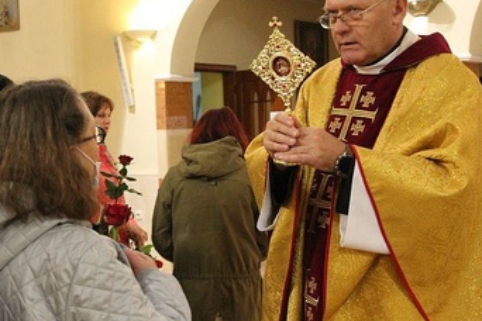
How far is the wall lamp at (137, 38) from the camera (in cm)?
925.8
